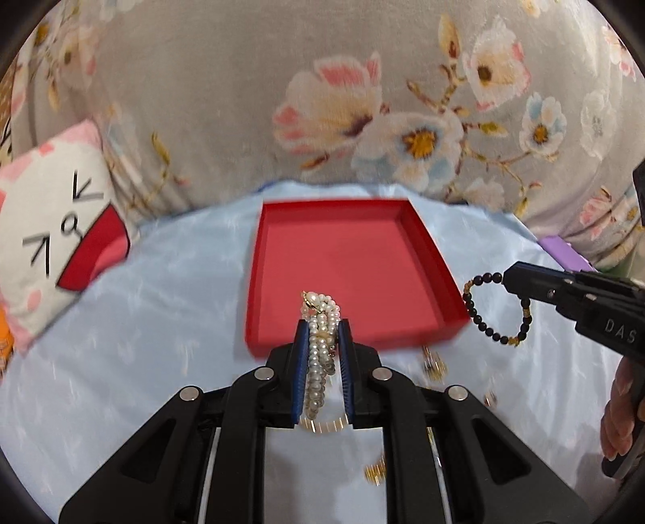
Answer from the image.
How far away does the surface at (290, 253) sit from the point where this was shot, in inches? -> 14.5 inches.
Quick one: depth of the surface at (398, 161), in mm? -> 420 millimeters.
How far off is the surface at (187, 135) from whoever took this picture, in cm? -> 34.7 centimeters.
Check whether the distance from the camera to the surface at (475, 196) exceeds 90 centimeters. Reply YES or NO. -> NO.
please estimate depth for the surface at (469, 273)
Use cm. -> 35.6 centimeters.
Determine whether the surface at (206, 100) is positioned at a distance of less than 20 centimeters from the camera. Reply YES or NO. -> NO.
